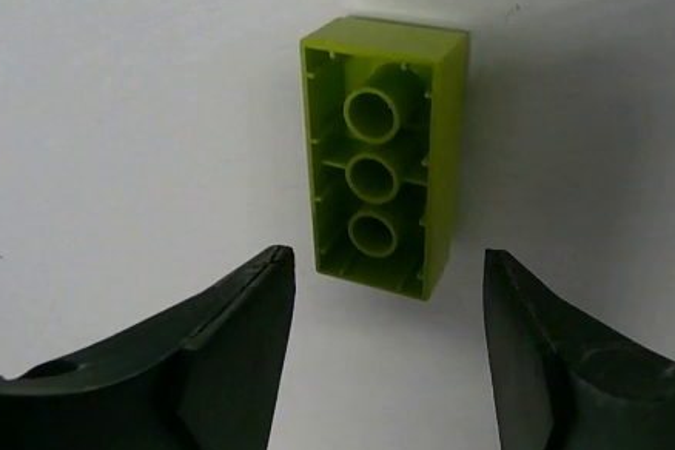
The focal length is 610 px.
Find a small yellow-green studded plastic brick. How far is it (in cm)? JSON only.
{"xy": [382, 80], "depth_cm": 12.8}
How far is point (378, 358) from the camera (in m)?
0.208
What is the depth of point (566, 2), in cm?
12.8
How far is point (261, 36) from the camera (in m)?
0.159
